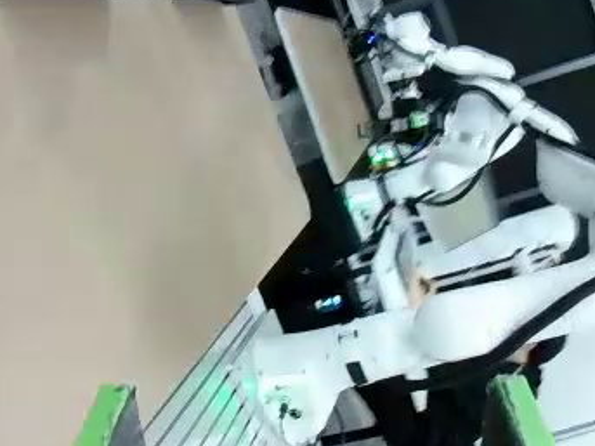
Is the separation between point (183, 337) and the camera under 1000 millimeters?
Yes.
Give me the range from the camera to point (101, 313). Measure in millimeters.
Point (101, 313) is at a depth of 508 millimeters.
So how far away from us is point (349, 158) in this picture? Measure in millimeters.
The range from the camera to point (349, 158) is 2180 millimeters.
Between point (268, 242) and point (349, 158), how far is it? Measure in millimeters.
A string stretched from point (349, 158) to point (268, 242) would measure 1294 millimeters.
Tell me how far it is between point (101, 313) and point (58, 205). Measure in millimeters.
Point (101, 313) and point (58, 205) sit about 96 millimeters from each other.
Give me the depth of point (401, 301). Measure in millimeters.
Judging by eye, point (401, 301) is 2309 millimeters from the camera.
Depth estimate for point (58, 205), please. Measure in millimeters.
In camera coordinates, point (58, 205) has a depth of 493 millimeters.
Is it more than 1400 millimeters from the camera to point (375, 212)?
Yes.
